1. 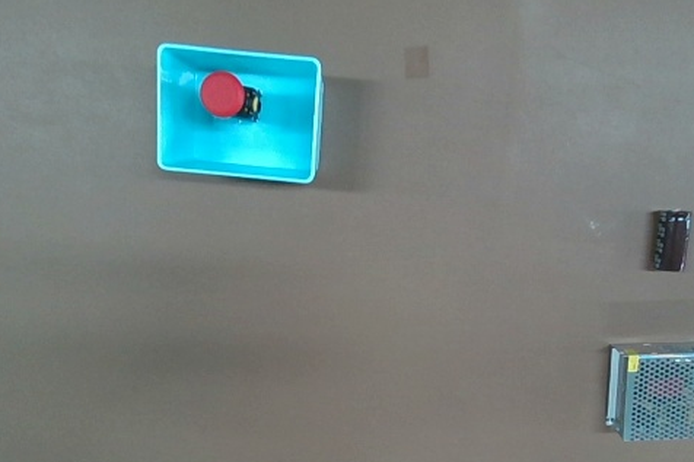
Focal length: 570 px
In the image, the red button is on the left.
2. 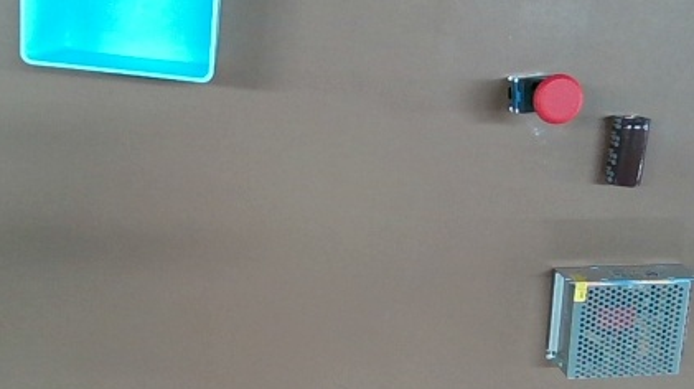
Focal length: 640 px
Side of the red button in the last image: right.
